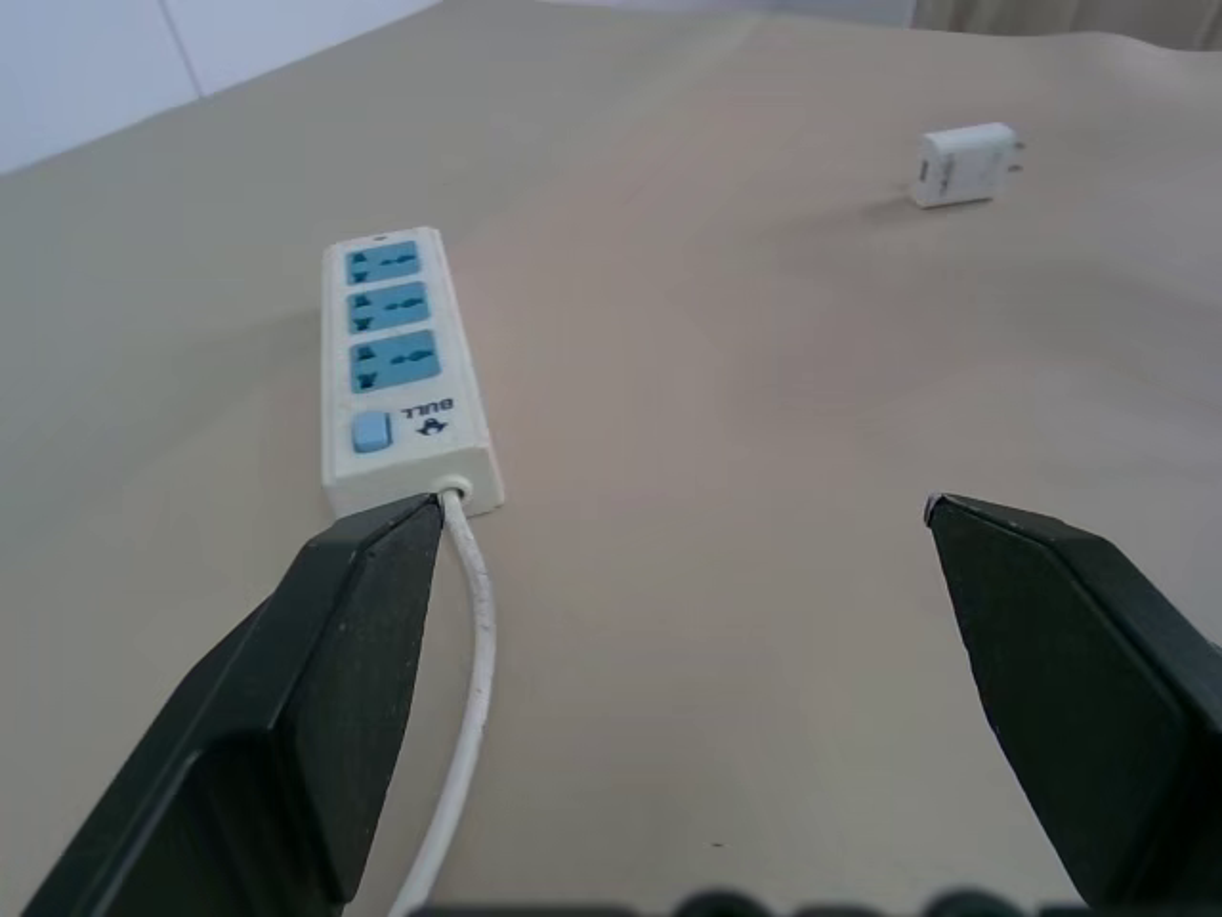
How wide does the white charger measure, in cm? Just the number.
5.3
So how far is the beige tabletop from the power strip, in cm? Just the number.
14.0
